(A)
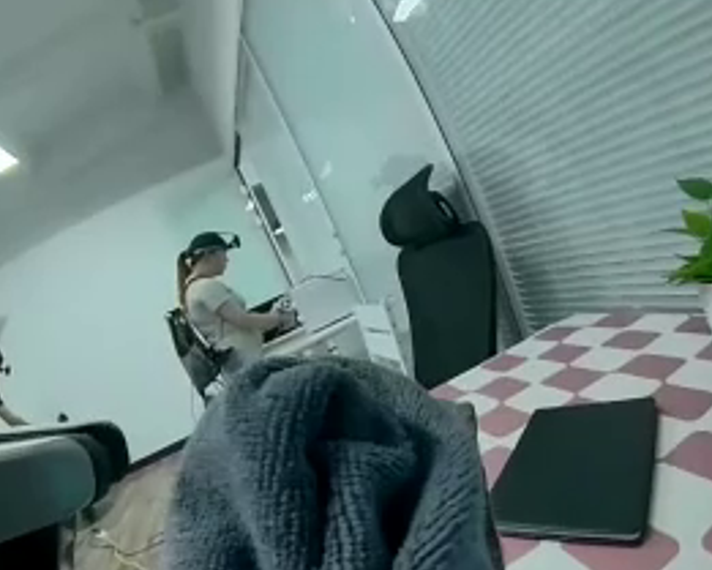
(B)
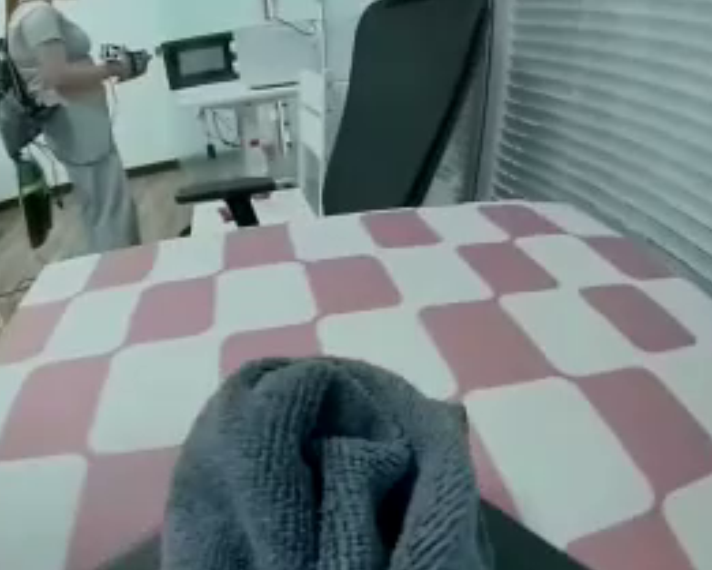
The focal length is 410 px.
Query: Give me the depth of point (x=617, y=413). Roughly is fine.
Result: about 21 cm
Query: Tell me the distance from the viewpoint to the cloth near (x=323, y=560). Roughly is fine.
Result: about 6 cm
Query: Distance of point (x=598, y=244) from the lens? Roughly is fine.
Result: about 40 cm
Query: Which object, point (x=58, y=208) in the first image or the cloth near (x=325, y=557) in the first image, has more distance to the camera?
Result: point (x=58, y=208) in the first image
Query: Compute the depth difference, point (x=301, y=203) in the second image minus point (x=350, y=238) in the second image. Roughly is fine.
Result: about 98 cm
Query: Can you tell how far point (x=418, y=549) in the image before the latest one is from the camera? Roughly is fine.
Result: about 6 cm
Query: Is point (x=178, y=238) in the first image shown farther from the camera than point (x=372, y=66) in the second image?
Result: yes
